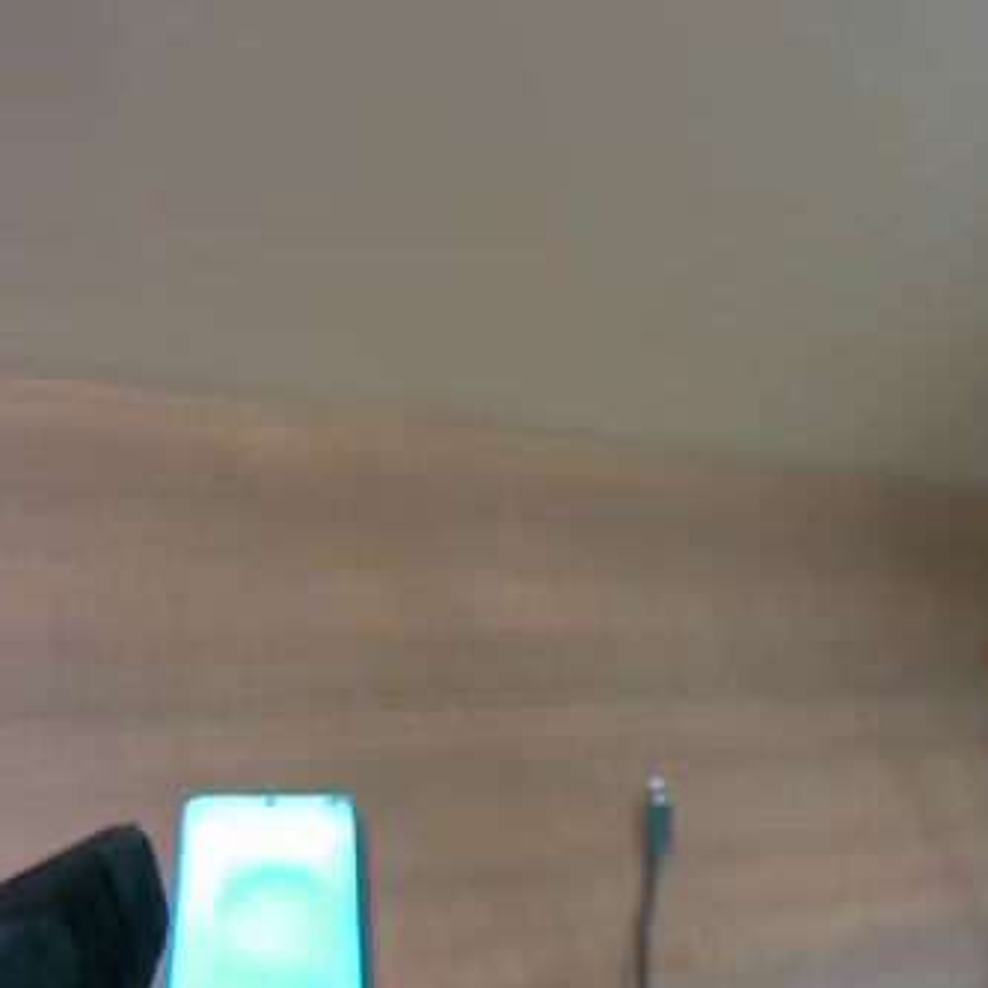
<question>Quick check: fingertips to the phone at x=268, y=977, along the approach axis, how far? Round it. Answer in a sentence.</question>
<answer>The forward distance from the fingertips along the approach axis to the phone at x=268, y=977 is 17 cm.</answer>
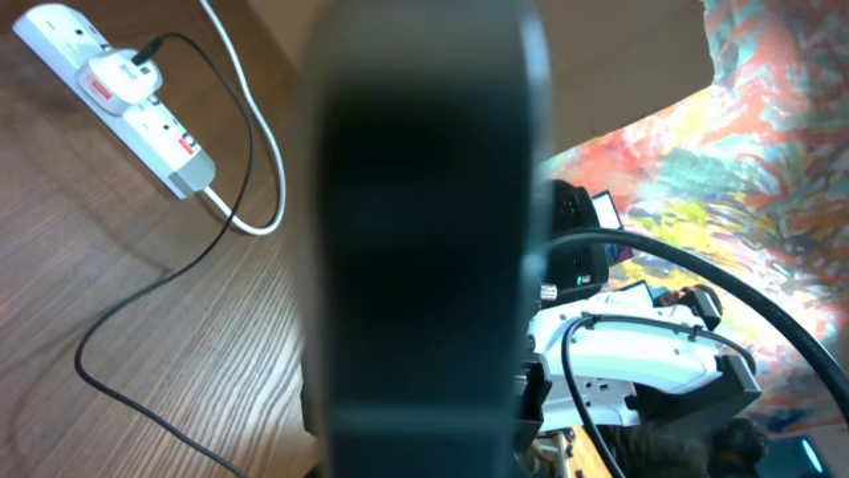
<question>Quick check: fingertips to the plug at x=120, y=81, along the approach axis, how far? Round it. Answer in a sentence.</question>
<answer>The forward distance from the fingertips along the approach axis to the plug at x=120, y=81 is 34 cm.</answer>
